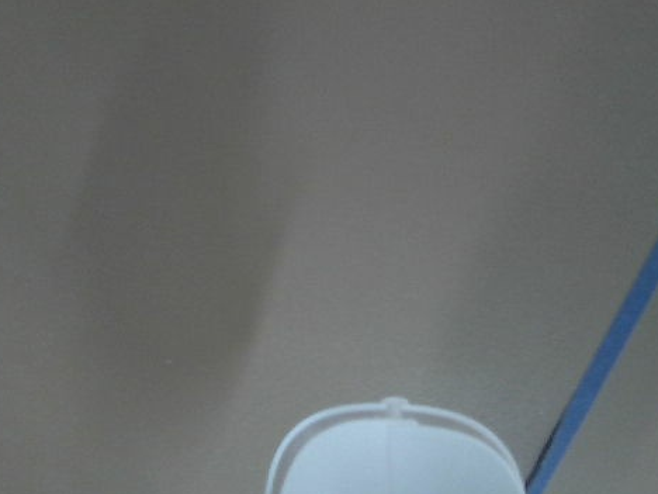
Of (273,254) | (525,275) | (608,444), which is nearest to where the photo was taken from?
(273,254)

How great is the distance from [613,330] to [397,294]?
0.092 metres

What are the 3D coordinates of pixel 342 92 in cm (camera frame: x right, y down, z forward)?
(0.4, -5.0, 21.2)

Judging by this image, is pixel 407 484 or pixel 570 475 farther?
pixel 570 475

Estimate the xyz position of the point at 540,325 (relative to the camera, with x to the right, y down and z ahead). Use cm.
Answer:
(8.2, 3.1, 25.1)

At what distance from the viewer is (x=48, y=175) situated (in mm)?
202

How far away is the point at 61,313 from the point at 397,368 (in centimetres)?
11.9

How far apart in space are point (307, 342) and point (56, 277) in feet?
0.283

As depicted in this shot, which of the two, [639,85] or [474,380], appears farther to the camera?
[474,380]

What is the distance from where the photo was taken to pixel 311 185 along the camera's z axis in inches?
8.61

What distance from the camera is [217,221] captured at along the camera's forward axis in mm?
216

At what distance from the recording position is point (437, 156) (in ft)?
0.735

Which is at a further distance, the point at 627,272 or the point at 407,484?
the point at 627,272

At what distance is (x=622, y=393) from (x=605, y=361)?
19mm

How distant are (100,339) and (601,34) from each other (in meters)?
0.199

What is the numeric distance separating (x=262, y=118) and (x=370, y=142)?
1.44 inches

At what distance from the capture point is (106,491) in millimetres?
235

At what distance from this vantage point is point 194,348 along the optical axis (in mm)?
226

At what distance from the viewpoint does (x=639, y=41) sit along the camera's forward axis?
226 millimetres

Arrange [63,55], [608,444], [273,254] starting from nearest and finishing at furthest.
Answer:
[63,55], [273,254], [608,444]

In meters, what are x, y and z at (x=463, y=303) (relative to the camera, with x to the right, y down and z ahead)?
(0.050, 0.021, 0.241)

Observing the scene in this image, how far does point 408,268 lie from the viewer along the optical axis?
0.766 feet

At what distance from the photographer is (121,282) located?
0.216 m
